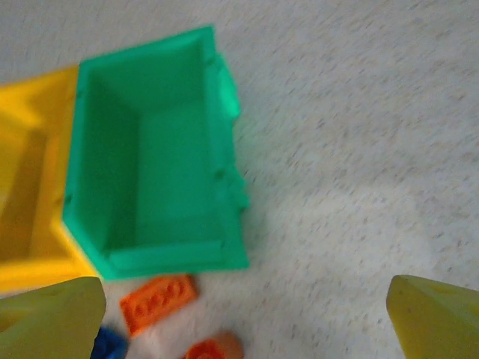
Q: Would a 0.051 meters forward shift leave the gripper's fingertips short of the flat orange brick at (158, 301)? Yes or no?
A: yes
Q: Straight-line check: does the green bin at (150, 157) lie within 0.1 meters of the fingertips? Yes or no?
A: no
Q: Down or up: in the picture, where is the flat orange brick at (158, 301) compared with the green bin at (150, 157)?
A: down
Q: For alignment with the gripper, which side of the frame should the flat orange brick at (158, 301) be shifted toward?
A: right
